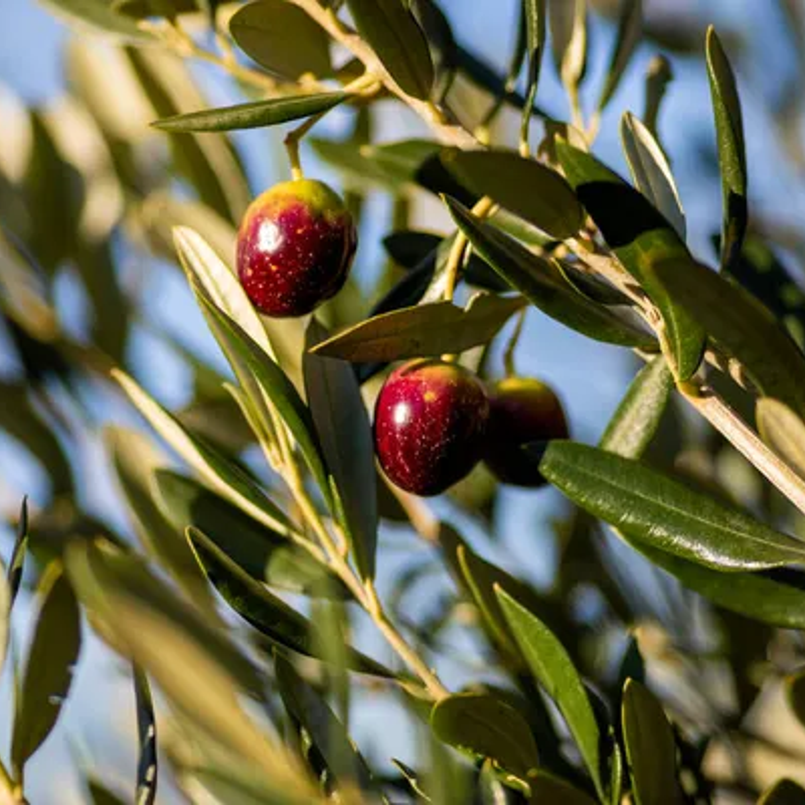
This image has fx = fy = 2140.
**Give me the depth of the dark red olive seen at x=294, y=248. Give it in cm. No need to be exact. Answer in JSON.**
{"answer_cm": 35}

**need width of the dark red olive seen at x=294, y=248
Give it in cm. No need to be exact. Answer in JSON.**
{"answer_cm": 2}

